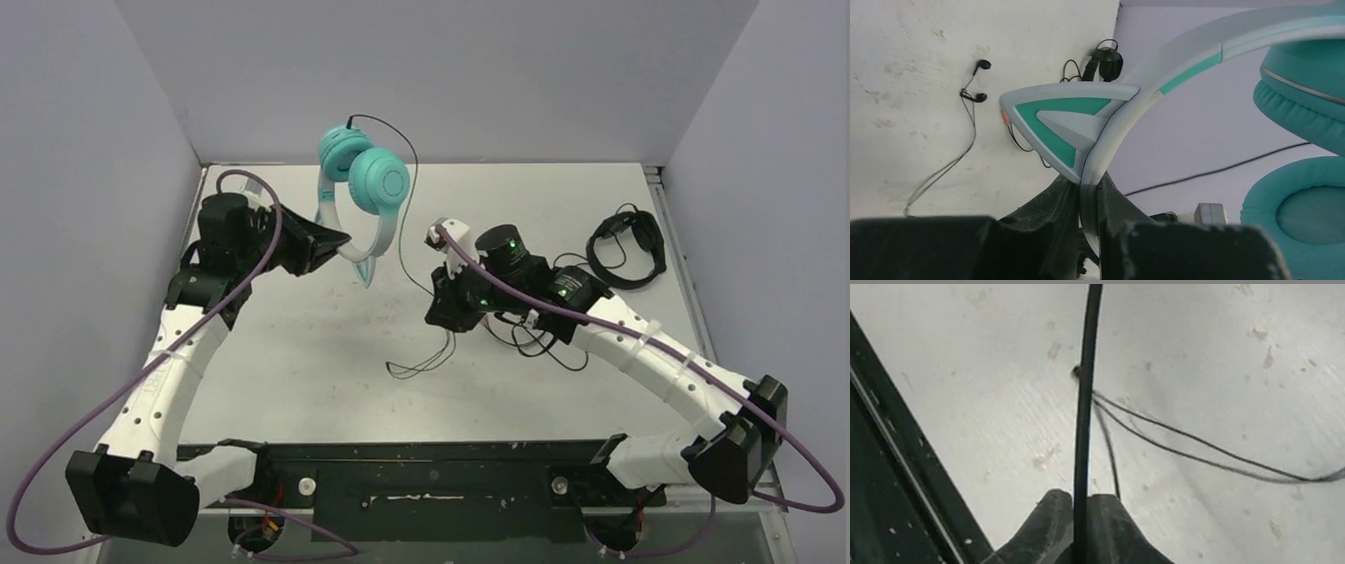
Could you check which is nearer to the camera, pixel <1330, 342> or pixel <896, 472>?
pixel <1330, 342>

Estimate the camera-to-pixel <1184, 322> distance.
37.1 cm

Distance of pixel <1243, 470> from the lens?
35.6 cm

